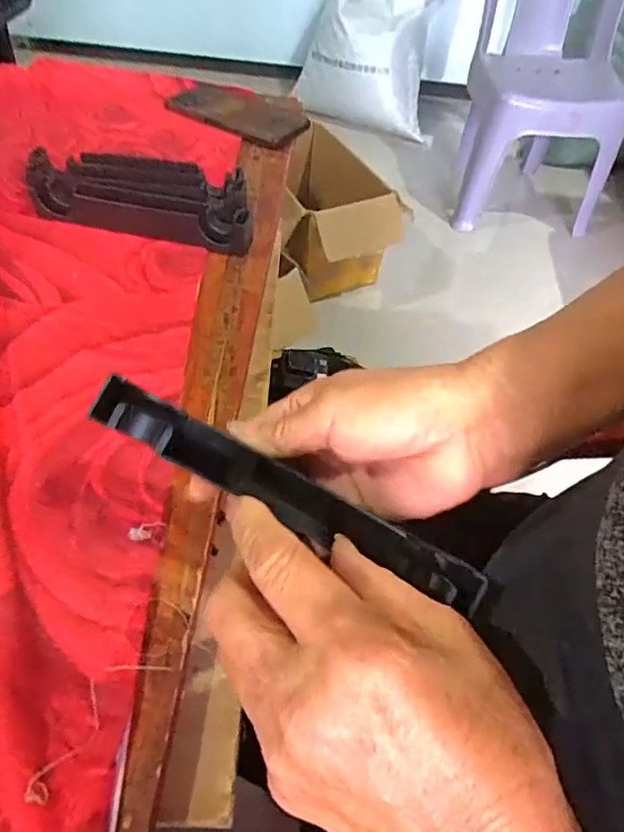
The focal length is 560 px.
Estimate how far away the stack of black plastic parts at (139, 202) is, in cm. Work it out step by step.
Edges: (26, 186), (251, 214)
Real span: about 20.6 cm
Span in pixels = sqrt((251 - 26)^2 + (214 - 186)^2) = 227 px
Distance = focal length * real span / span in pixels = 560 * 20.6 / 227 = 50.8 cm
